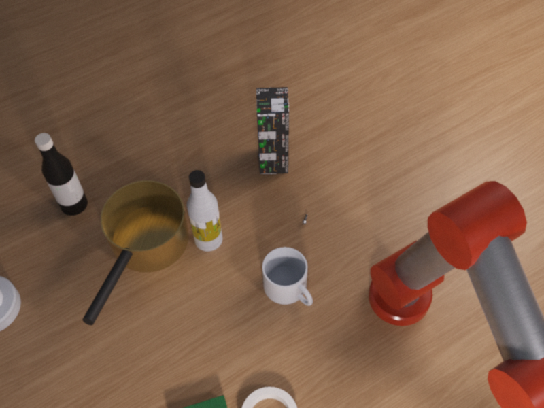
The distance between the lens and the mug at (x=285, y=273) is 1.38 m.
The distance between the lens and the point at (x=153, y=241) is 1.42 m.
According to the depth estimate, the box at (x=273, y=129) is 1.39 m from the camera.
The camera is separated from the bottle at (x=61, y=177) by 1.35 m.
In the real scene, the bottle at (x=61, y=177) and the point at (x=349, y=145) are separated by 0.65 m, point to point.
